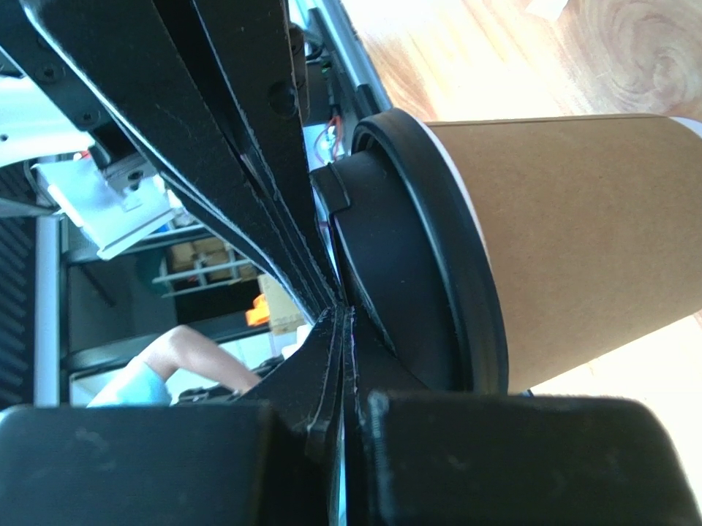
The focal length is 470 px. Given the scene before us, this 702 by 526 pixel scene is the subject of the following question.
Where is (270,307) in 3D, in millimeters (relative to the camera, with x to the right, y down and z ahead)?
(-719, 399, 4191)

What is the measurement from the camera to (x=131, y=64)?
100 millimetres

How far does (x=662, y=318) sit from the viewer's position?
0.404 feet

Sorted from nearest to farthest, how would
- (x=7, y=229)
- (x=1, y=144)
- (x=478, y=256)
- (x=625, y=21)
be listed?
(x=478, y=256), (x=625, y=21), (x=1, y=144), (x=7, y=229)

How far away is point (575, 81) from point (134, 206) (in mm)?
1016

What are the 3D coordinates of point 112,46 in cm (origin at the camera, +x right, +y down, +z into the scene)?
(-4.9, -4.5, 9.6)

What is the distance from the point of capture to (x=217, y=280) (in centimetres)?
539.4

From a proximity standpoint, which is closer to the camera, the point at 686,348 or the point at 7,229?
the point at 686,348

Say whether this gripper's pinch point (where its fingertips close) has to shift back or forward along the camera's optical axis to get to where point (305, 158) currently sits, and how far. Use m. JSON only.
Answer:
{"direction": "back", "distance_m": 0.018}

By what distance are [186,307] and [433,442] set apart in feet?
17.909

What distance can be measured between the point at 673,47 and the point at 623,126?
36 millimetres

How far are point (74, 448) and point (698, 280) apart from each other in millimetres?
141

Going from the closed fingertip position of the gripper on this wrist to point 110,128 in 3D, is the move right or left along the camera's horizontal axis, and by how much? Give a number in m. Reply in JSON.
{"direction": "left", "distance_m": 0.079}

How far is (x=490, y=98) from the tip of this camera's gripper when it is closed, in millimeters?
152

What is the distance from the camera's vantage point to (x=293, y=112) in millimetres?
125

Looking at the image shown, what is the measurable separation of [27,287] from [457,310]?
5.126 meters

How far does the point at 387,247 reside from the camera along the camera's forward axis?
0.107 m

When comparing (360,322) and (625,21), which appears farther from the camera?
(625,21)

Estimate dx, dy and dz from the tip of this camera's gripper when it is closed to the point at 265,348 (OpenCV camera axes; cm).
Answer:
(-82.3, 81.4, 441.1)

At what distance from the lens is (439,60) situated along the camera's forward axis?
0.280 metres

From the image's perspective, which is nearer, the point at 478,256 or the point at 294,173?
the point at 478,256

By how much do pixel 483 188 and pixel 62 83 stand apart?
0.344 ft

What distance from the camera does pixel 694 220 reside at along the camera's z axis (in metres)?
0.117

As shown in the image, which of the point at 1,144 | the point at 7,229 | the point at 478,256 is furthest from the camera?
the point at 7,229

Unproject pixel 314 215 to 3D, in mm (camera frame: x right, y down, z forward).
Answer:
(-11, -14, 137)

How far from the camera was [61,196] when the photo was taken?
0.796 meters

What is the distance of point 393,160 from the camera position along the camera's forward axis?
109 millimetres
